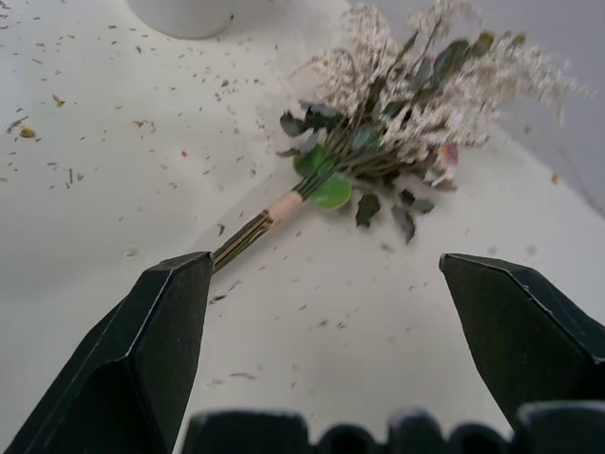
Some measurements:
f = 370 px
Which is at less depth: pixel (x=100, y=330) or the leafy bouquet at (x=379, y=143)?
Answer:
pixel (x=100, y=330)
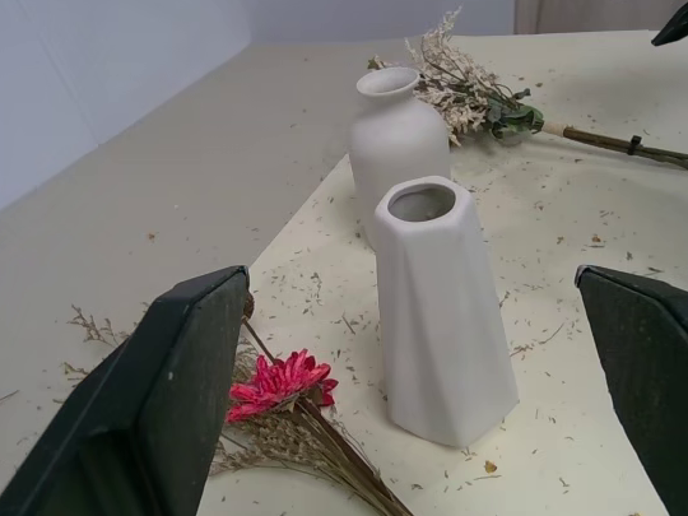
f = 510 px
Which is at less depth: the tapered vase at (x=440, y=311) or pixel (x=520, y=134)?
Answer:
tapered vase at (x=440, y=311)
